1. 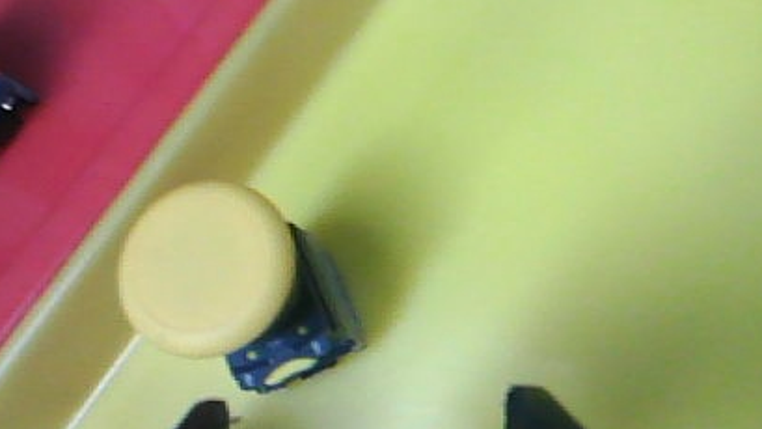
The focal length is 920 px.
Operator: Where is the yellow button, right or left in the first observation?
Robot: Left.
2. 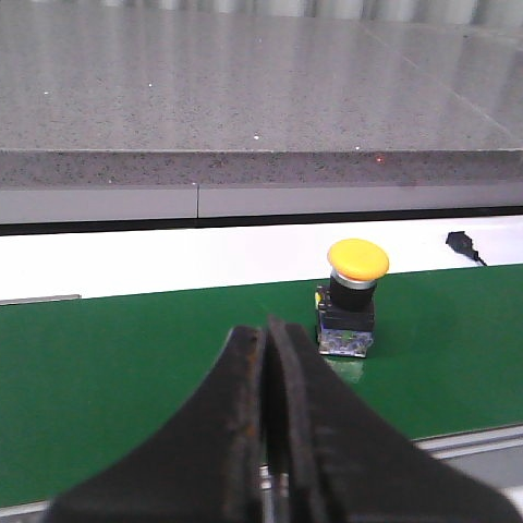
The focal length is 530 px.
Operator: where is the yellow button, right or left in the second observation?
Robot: Right.
